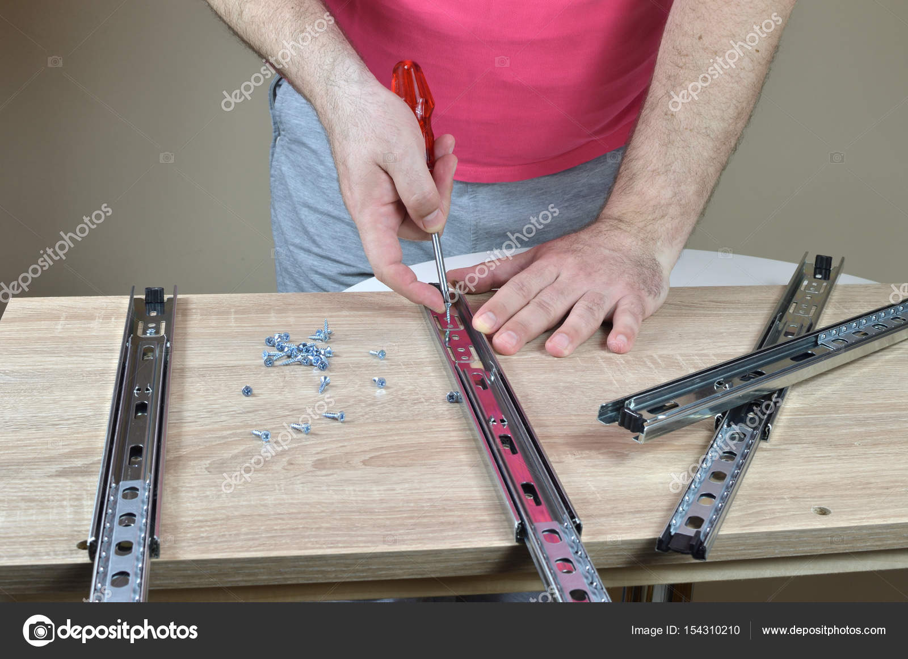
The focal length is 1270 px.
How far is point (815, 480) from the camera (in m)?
0.741
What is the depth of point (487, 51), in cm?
106.3
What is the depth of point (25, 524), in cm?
68.0
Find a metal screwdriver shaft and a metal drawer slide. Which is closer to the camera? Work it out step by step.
Metal screwdriver shaft: at (422, 111), depth: about 90.4 cm
Metal drawer slide: at (517, 462), depth: about 73.0 cm
Depths: 73.0 < 90.4
Closer to the camera: metal drawer slide
